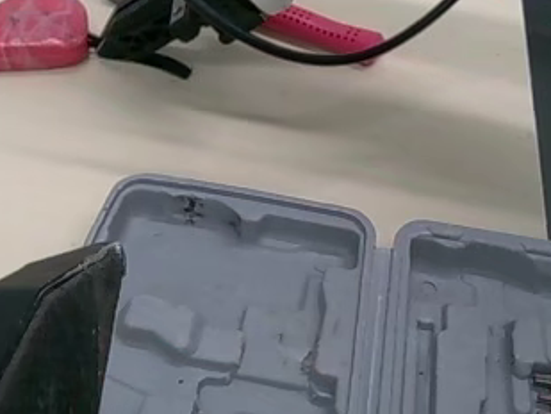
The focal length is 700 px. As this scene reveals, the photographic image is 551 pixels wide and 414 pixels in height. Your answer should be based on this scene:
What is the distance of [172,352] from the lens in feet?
0.88

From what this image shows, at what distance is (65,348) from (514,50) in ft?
1.34

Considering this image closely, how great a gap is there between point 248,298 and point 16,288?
0.22 metres

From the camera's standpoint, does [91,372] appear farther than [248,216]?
No

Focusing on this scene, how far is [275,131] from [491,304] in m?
0.15

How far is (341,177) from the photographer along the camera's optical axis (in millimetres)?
352

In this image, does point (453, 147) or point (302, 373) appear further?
point (453, 147)

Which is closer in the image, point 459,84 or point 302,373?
point 302,373

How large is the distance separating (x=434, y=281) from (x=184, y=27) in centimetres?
18.6

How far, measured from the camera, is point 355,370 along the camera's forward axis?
0.26 metres

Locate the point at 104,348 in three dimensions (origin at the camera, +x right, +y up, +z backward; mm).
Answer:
(-22, -18, -93)

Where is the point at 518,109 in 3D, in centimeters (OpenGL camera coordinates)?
(13.8, 5.5, -39.4)

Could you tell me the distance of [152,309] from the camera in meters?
0.28

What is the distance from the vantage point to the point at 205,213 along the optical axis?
0.32 meters

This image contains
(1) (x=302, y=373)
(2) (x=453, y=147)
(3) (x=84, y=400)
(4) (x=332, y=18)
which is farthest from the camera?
(4) (x=332, y=18)

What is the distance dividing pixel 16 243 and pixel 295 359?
0.14 meters

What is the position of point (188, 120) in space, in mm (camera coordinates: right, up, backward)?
(-46, 46, -378)

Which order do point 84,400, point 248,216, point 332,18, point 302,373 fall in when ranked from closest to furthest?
point 84,400 → point 302,373 → point 248,216 → point 332,18

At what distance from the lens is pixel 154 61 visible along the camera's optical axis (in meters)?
0.41

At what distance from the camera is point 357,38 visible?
16.16 inches

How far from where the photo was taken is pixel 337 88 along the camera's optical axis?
1.313 ft

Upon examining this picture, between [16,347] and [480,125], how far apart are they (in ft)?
1.14

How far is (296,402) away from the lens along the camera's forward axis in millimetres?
262
